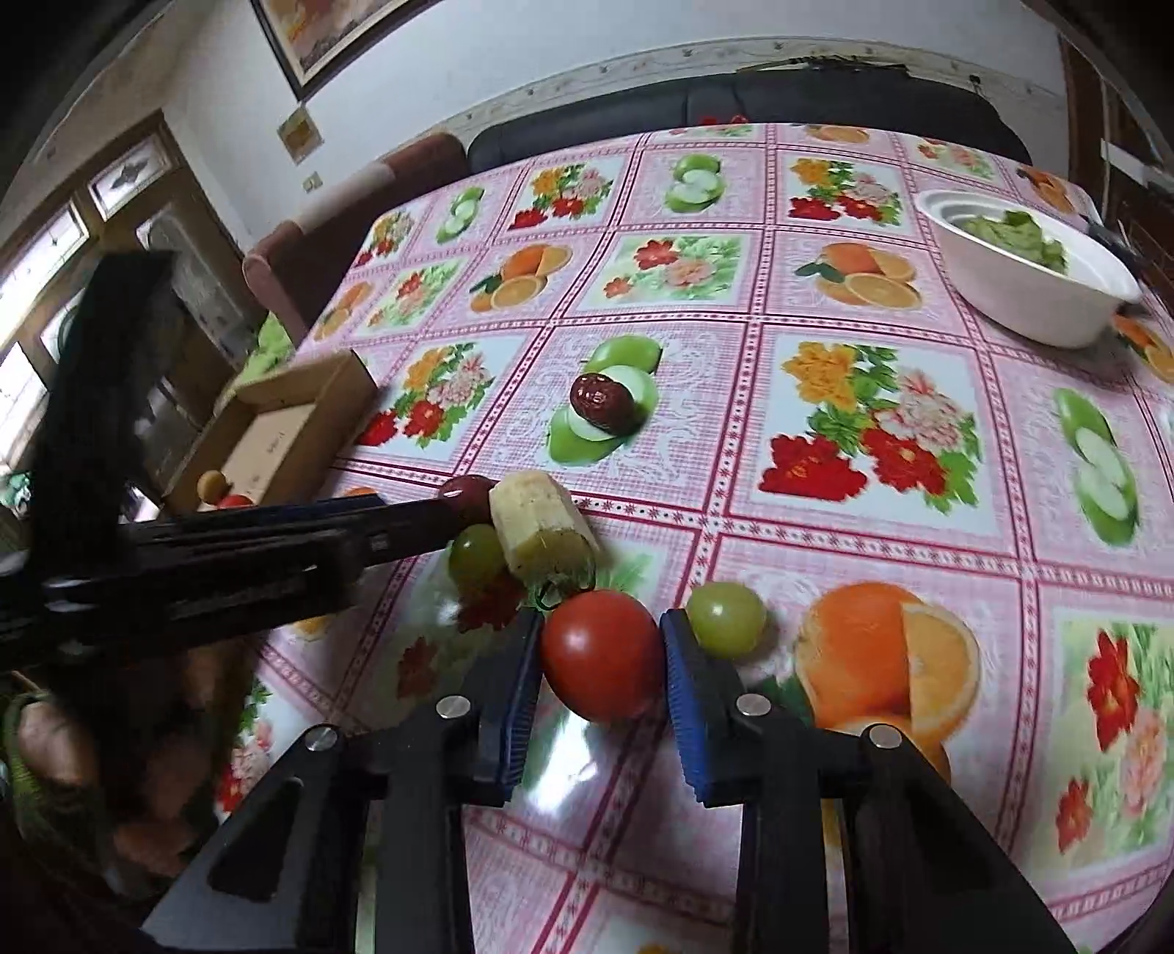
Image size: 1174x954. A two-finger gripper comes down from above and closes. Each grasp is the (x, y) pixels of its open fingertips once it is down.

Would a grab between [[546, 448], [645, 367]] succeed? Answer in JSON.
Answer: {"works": true}

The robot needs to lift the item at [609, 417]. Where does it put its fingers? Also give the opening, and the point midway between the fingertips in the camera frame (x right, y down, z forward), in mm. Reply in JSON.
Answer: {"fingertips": [[574, 443], [633, 382]], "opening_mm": 42, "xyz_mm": [3, -42, 198]}

